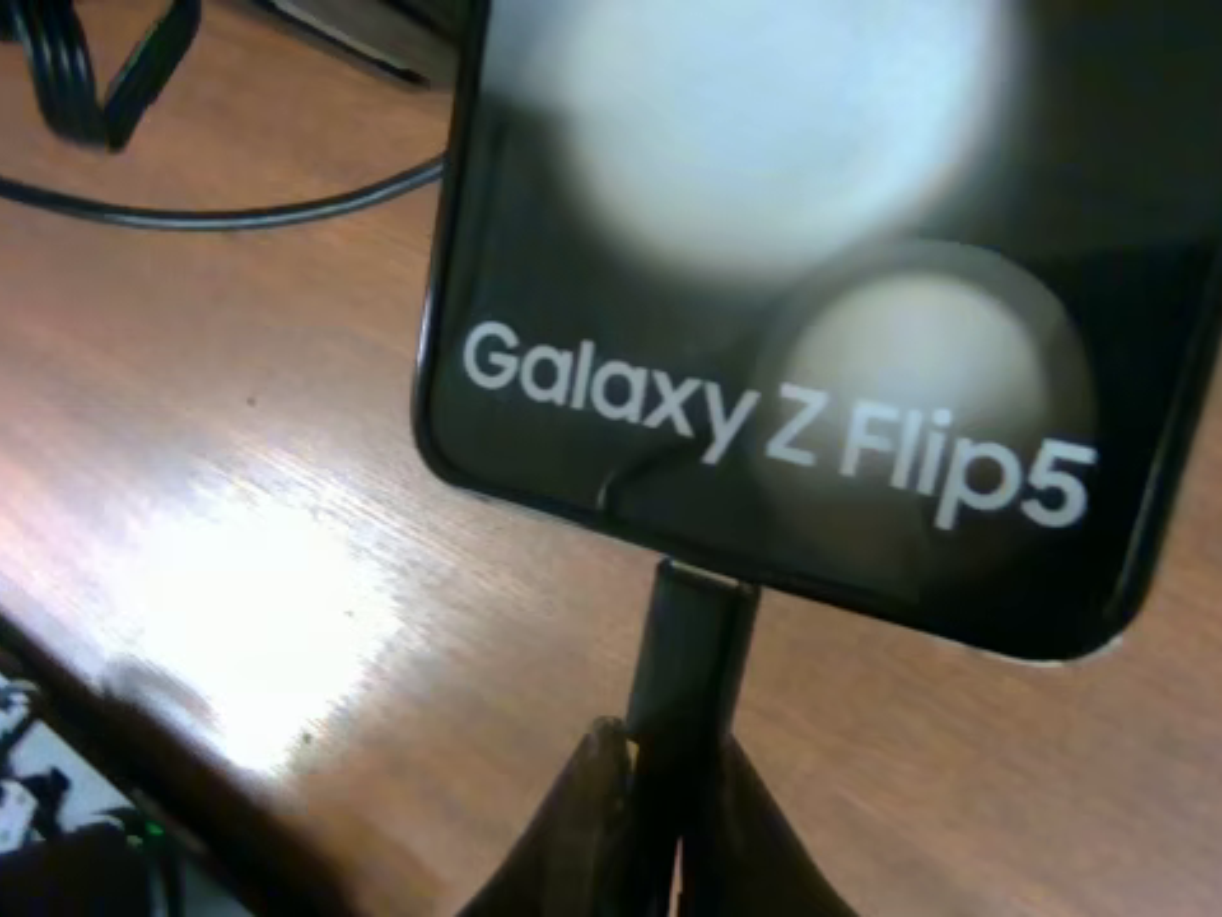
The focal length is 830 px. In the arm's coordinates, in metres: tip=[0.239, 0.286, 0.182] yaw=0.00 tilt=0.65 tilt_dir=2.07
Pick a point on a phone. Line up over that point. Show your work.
Phone: at (846, 230)
Going straight down, the gripper lands at: (868, 636)
Offset right in the image ≈ 0.025 m (measured parallel to the ground, though from here the point appears left of the landing spot)
Offset up in the image ≈ 0.051 m
Image right, in the arm's axes = (cos(yaw), sin(yaw)) = (cos(0.00), sin(0.00)) = (1.000, 0.000)
Image up, in the arm's axes = (-sin(yaw), cos(yaw)) = (0.000, 1.000)
Move = offset right × image right + offset up × image up = 0.025 × (1.000, 0.000) + 0.051 × (0.000, 1.000) = (0.025, 0.051) m
Target = tip + move = (0.239, 0.286) + (0.025, 0.051) = (0.264, 0.337) m
Length of the move = √(0.025² + 0.051²) = 0.057 m
Already lined up (within 0.02 m)? 0.057 ≥ 0.02, so no
